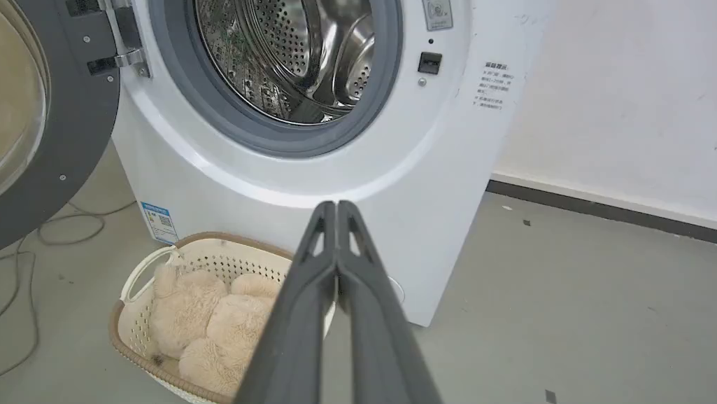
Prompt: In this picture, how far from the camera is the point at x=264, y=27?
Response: About 75.7 centimetres.

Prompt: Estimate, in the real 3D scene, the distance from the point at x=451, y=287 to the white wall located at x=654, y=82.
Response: About 61.0 centimetres.

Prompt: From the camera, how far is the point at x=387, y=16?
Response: About 35.4 centimetres.

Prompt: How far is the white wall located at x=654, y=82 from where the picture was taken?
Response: About 74.7 centimetres.

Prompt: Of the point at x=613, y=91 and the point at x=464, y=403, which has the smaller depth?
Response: The point at x=464, y=403.

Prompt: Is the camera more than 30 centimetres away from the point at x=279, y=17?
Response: Yes.

